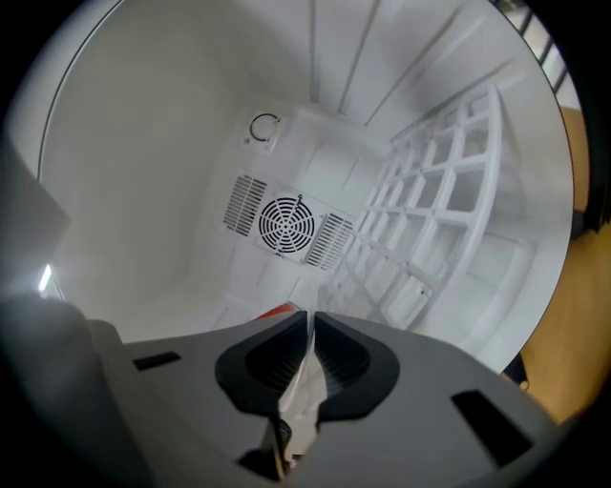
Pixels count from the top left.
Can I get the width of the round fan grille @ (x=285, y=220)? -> 81mm
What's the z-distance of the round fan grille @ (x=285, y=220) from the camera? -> 199mm
